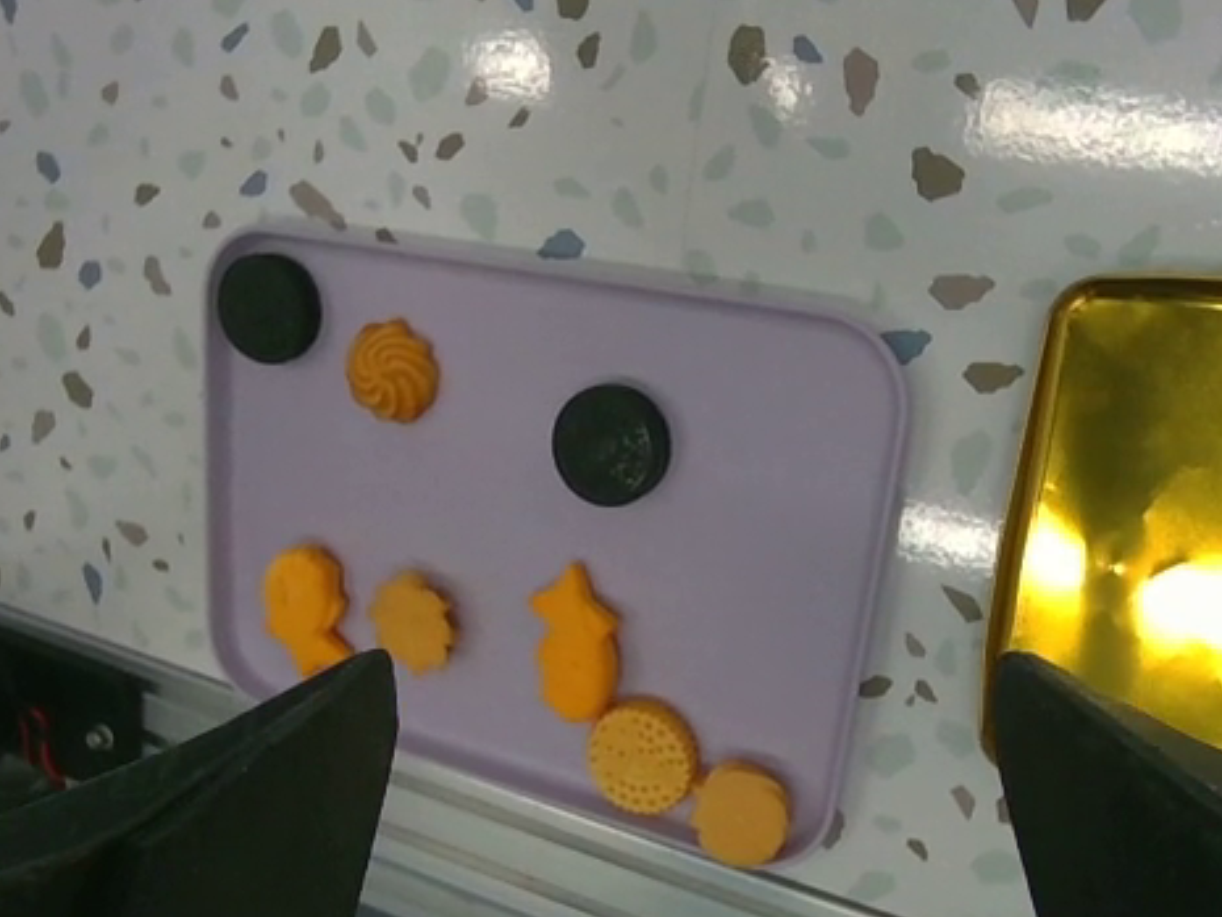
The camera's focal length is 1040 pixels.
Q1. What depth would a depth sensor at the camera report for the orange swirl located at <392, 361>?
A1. That's 416 mm.

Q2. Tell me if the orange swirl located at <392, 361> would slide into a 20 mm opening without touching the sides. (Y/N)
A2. N.

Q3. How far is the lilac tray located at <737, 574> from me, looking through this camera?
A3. 396 mm.

